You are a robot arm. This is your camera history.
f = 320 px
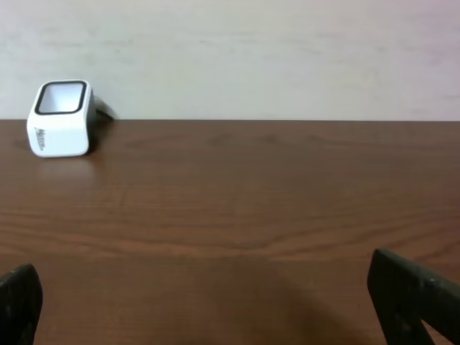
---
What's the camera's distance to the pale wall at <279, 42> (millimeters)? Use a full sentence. The distance between the lens and the pale wall at <279, 42> is 531 mm.
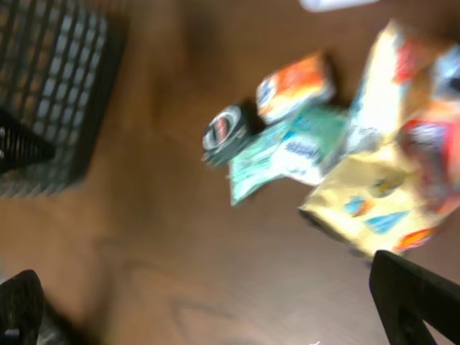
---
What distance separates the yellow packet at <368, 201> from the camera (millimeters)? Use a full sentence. The distance between the camera and the yellow packet at <368, 201> comes out to 243 mm.
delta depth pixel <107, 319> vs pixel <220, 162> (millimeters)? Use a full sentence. Relative to pixel <220, 162>, pixel <107, 319> is further back by 125 mm.
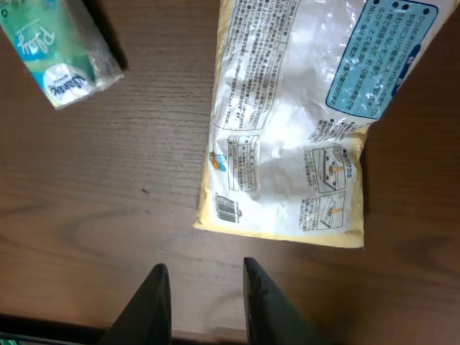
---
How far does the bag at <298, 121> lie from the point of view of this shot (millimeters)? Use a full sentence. In camera coordinates, the bag at <298, 121> has a depth of 196 mm.
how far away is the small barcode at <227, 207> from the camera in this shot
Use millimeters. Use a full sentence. Along the camera's viewing axis, the small barcode at <227, 207> is 234 mm out.
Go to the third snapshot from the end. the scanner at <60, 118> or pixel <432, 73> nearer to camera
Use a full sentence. Depth-wise, of the scanner at <60, 118> and pixel <432, 73>, the nearer is the scanner at <60, 118>.
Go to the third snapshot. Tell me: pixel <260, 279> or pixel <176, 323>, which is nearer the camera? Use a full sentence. In the comparison between pixel <260, 279> and pixel <176, 323>, the closer to the camera is pixel <260, 279>.
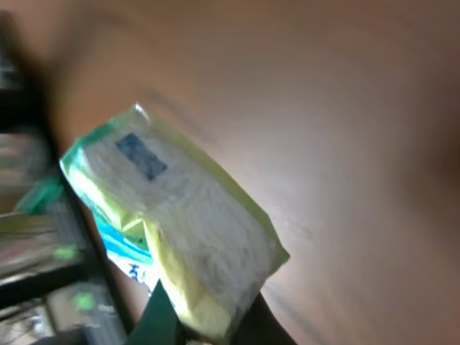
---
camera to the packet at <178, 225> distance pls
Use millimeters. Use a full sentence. Along the camera's viewing axis, the packet at <178, 225> is 74 mm out.
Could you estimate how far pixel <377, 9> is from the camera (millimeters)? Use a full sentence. The distance between the lens and pixel <377, 9> is 194 mm.
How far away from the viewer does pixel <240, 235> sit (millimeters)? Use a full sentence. From the look of it, pixel <240, 235> is 75 mm from the camera.
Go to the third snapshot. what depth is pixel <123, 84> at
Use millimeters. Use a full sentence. The camera sees pixel <123, 84> at a depth of 232 mm.
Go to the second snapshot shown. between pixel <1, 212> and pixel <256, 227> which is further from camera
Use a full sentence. Checking pixel <1, 212> against pixel <256, 227>, the farther from the camera turns out to be pixel <1, 212>.
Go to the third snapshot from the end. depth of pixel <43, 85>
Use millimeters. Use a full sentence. The camera sees pixel <43, 85> at a depth of 485 mm.
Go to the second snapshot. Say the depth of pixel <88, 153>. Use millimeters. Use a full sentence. The image puts pixel <88, 153> at a depth of 598 mm.
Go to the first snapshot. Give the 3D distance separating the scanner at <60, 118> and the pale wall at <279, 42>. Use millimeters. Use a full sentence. Between the scanner at <60, 118> and the pale wall at <279, 42>, the distance is 362 mm.
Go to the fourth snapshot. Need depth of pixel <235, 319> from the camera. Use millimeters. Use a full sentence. The distance between the lens and pixel <235, 319> is 62 mm.
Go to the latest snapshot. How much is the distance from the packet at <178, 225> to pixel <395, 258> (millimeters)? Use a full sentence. The vector from the packet at <178, 225> to pixel <395, 258> has a length of 172 mm.
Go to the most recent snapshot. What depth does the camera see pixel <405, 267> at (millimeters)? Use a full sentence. The distance from the camera to pixel <405, 267> is 199 mm.
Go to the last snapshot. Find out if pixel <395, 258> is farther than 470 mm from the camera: no
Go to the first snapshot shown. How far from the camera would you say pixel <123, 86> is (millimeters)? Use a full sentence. The estimated depth of pixel <123, 86> from the camera is 558 mm.
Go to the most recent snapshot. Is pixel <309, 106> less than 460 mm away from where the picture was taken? yes
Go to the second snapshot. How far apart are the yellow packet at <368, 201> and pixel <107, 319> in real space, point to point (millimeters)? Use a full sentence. The Euclidean distance from the yellow packet at <368, 201> to pixel <107, 319> measures 465 mm.
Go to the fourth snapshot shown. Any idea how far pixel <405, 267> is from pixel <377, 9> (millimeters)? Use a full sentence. The real-world distance between pixel <405, 267> and pixel <377, 9> is approximately 152 mm.
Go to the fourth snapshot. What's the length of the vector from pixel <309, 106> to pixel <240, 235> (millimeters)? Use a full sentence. From pixel <309, 106> to pixel <240, 235> it is 164 mm.
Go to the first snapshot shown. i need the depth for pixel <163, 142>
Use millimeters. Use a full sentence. The z-distance from the camera to pixel <163, 142> is 523 mm.
